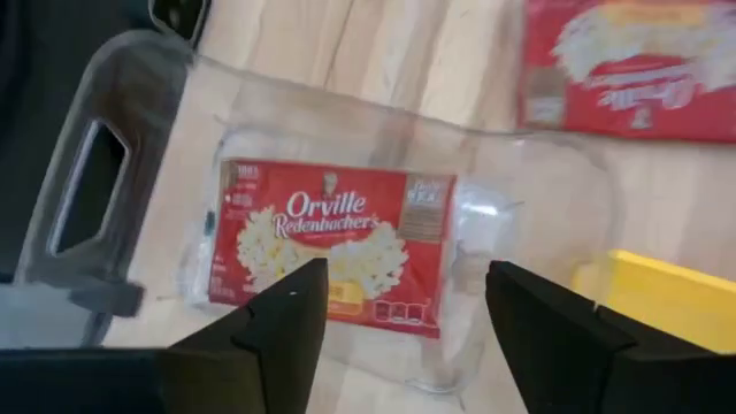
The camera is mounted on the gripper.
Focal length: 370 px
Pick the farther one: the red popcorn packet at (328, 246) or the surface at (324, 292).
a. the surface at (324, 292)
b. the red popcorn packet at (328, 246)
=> b
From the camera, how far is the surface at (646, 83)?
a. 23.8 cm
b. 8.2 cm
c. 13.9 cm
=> a
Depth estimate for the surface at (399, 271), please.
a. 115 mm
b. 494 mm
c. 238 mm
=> c
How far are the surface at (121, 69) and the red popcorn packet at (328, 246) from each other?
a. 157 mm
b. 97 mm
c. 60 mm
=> a
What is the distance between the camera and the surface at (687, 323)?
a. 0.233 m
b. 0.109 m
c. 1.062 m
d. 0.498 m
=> a
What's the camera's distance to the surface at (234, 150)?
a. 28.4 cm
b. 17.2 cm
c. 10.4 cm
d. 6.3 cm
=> a
